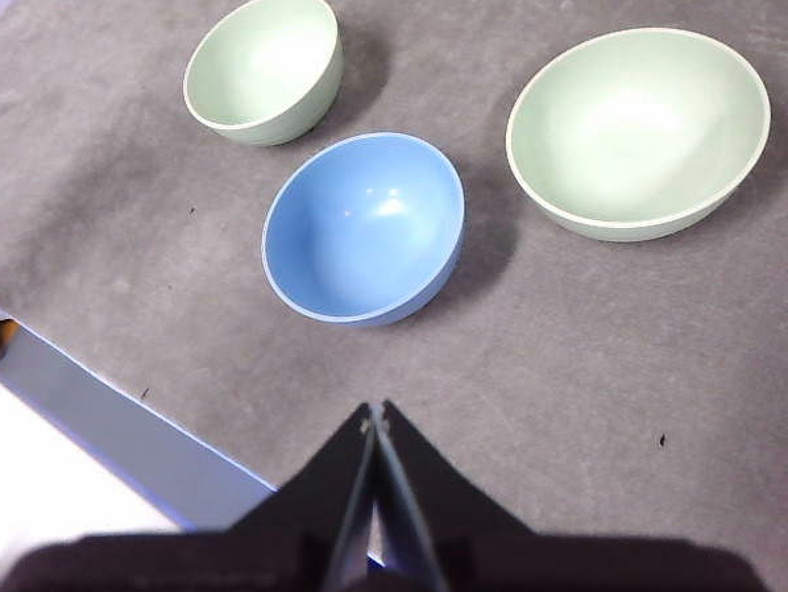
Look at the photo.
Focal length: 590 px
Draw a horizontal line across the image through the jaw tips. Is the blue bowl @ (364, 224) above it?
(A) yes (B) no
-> (A)
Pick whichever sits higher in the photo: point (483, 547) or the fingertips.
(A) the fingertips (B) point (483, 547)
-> (A)
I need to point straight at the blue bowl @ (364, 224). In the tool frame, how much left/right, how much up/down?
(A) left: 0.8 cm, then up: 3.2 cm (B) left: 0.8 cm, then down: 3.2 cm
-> (B)
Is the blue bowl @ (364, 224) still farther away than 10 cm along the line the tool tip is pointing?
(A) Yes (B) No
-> (A)
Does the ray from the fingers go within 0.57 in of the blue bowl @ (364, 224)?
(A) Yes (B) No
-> (B)
